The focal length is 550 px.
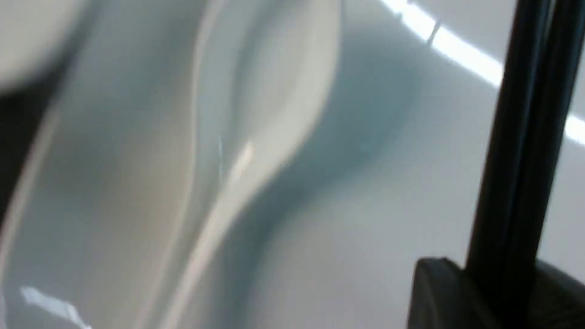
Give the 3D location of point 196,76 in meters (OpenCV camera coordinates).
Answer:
(-0.031, -0.028, 0.174)

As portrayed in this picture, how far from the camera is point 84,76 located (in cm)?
17.1

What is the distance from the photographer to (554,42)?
10.8cm

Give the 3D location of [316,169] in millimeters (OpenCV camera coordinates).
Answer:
(8, 2, 187)

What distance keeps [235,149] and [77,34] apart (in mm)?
60

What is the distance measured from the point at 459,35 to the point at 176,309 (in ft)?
0.438

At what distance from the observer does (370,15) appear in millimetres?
170

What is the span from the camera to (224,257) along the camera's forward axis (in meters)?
0.194

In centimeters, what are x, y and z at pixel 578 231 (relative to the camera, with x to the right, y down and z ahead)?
(10.2, 2.4, 20.0)

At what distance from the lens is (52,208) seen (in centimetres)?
18.3

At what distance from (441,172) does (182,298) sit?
3.96 inches

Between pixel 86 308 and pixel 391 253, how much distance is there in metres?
0.110

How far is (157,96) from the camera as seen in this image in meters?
0.175

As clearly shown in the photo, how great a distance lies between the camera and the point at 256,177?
0.186 metres

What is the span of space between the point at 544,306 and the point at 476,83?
9.1cm

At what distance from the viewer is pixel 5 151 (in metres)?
0.177

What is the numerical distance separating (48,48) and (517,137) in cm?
13.5

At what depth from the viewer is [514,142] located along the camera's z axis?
11.2 centimetres
